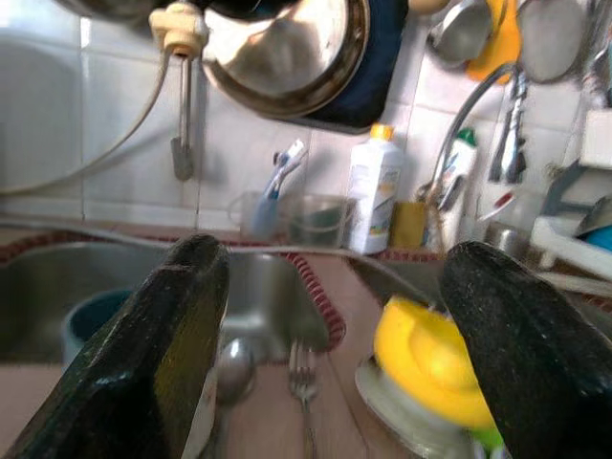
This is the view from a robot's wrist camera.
Tell me whether the spot at (517, 383) is closer to the camera than the spot at (307, 90).
Yes
From the viewpoint of this shot, is the spot at (93, 312) under 50 cm away?
Yes
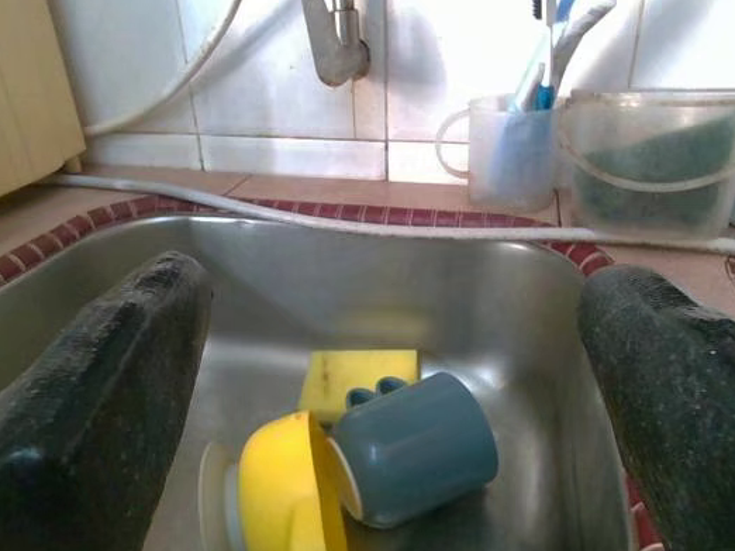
Tell me whether the spot at (185, 268) is closer to the camera than the spot at (418, 402).
Yes
From the viewpoint of this shot, is the spot at (532, 207) under 60 cm away?
Yes
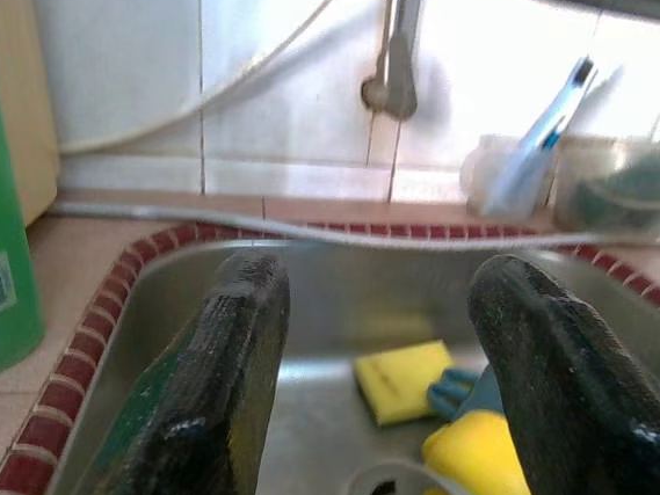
Tell me whether the spot at (46, 368) is closer to the camera than the spot at (218, 296).
No
From the viewpoint of this shot, is the spot at (543, 51) under 20 cm away?
No
